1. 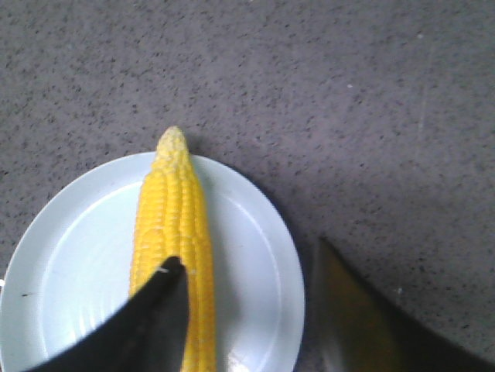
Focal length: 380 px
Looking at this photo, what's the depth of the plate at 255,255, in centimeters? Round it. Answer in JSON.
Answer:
{"value_cm": 24}
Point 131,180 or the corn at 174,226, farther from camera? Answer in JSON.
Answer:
{"value": "point 131,180"}
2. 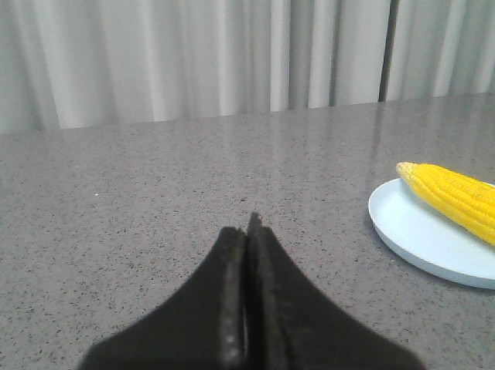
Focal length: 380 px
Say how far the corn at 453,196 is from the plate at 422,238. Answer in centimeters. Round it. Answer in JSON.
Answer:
{"value_cm": 5}
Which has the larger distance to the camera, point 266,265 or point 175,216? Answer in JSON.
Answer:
{"value": "point 175,216"}
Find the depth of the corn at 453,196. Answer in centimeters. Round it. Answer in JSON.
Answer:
{"value_cm": 39}
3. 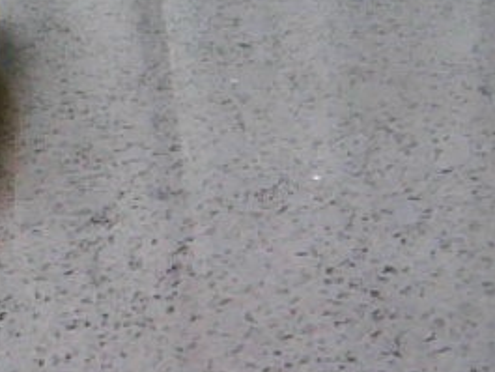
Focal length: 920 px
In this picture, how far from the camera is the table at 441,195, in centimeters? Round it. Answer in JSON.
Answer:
{"value_cm": 27}
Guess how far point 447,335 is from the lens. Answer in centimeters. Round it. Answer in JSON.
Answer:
{"value_cm": 21}
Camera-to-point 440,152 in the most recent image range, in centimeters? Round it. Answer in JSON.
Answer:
{"value_cm": 29}
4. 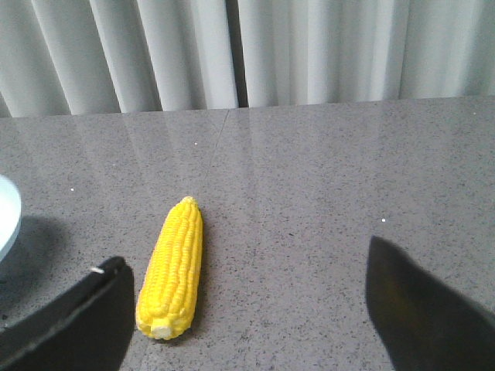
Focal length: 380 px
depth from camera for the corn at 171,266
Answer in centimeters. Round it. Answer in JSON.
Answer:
{"value_cm": 34}
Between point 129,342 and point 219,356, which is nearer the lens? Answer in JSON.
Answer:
{"value": "point 129,342"}
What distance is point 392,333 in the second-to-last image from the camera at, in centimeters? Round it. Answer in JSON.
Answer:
{"value_cm": 22}
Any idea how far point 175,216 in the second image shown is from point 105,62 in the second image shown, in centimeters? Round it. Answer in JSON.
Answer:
{"value_cm": 41}
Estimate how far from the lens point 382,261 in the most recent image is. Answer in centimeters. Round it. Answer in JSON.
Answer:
{"value_cm": 10}
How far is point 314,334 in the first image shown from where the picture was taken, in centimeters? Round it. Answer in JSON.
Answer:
{"value_cm": 24}
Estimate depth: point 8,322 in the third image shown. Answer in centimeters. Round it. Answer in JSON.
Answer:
{"value_cm": 23}
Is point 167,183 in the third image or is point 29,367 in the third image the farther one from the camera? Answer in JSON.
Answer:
{"value": "point 167,183 in the third image"}
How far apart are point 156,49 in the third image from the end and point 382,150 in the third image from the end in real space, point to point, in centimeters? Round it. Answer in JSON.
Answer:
{"value_cm": 43}
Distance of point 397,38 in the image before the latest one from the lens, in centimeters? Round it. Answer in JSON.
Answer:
{"value_cm": 37}
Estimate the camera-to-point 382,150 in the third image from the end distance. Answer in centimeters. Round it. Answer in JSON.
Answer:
{"value_cm": 59}
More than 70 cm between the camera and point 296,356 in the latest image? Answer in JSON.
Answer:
{"value": false}
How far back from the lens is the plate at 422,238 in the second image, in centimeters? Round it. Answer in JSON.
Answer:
{"value_cm": 39}
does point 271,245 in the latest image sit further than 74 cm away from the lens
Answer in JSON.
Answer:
{"value": false}
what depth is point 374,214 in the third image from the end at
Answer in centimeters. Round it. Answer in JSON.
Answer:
{"value_cm": 41}
